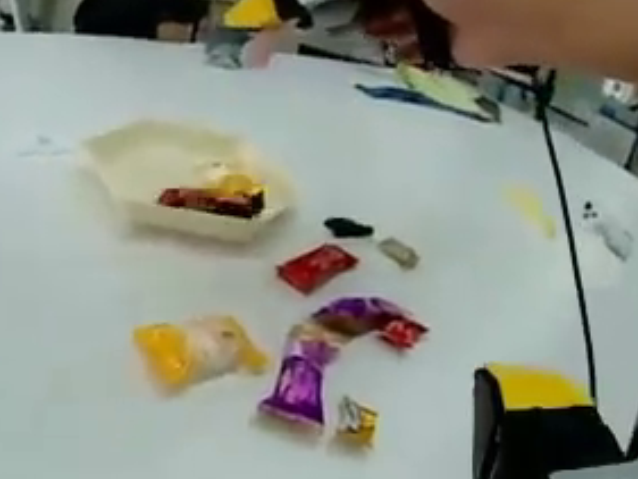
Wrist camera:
### distance from camera to the spot at (x=264, y=307)? Answer in a sentence.
The camera is separated from the spot at (x=264, y=307) by 35.5 centimeters.

### For the spot at (x=237, y=60) and the spot at (x=466, y=323), how much farther from the camera is the first? Answer in a sentence.
Taking the spot at (x=466, y=323) as the reference, the spot at (x=237, y=60) is farther away by 56.5 centimeters.

### Say the depth of the spot at (x=475, y=125). Answer in a sentence.
From where the picture was taken, the spot at (x=475, y=125) is about 123.7 centimeters away.

### distance from camera to the spot at (x=137, y=248)? Answer in a sentence.
The camera is separated from the spot at (x=137, y=248) by 35.9 centimeters.

### For the spot at (x=94, y=101) and the spot at (x=384, y=307), whose distance to the camera is larger? Answer in a sentence.
In this photo, of the spot at (x=94, y=101) and the spot at (x=384, y=307), the more distant one is the spot at (x=94, y=101).

### Estimate the real-world distance between the spot at (x=466, y=323) and the spot at (x=384, y=307). Answer in a sentence.
The direct distance between the spot at (x=466, y=323) and the spot at (x=384, y=307) works out to 9.9 centimeters.

### how far is it the spot at (x=475, y=125) to the spot at (x=94, y=101)
Answer in a sentence.
The estimated distance from the spot at (x=94, y=101) to the spot at (x=475, y=125) is 98.7 centimeters.

